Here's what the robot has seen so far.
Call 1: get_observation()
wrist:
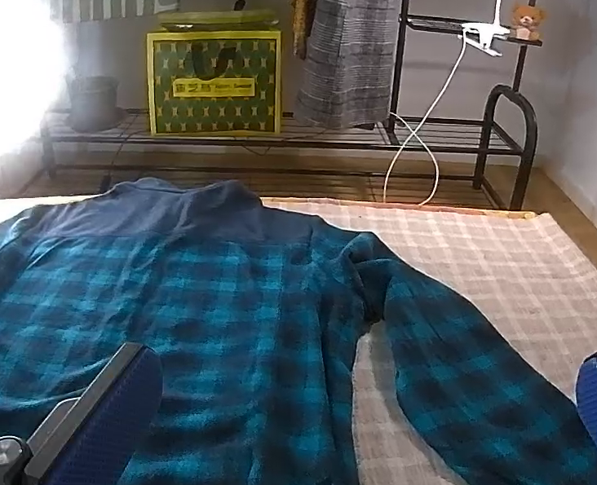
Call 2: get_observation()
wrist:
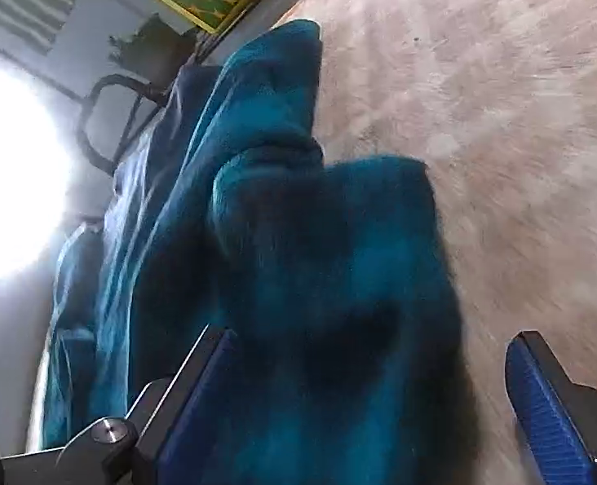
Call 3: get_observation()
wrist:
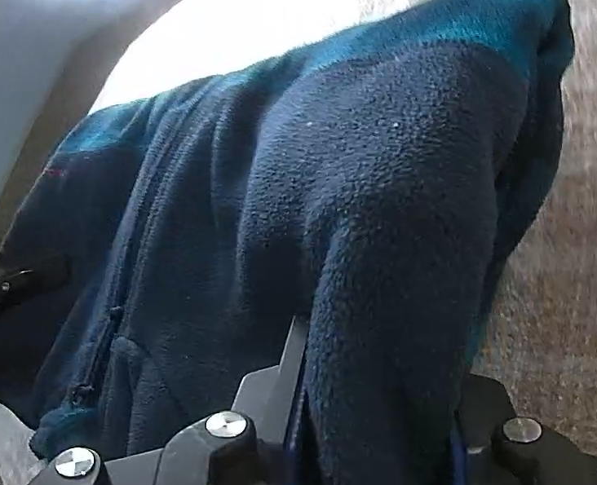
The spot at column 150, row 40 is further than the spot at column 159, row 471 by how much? 55.5 centimetres
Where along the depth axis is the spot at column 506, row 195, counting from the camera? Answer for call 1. 149.4 centimetres
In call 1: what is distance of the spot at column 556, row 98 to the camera 164.4 centimetres
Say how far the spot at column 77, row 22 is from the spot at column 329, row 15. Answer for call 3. 246.6 centimetres
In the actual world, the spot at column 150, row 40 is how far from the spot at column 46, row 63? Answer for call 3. 224.1 centimetres
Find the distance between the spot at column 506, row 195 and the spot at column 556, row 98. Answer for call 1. 51.5 centimetres
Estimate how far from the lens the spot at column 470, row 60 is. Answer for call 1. 157.8 centimetres
